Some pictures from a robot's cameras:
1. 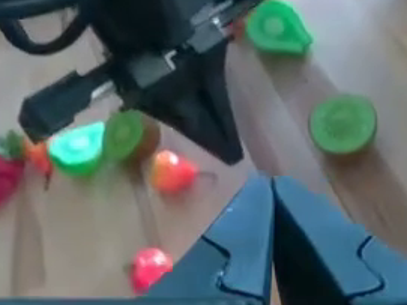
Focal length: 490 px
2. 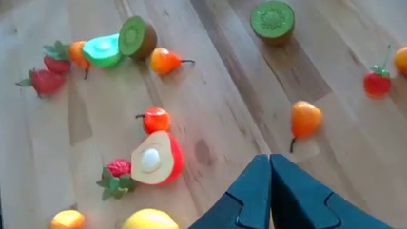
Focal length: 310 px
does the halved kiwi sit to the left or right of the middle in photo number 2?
Right.
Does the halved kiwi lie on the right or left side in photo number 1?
Right.
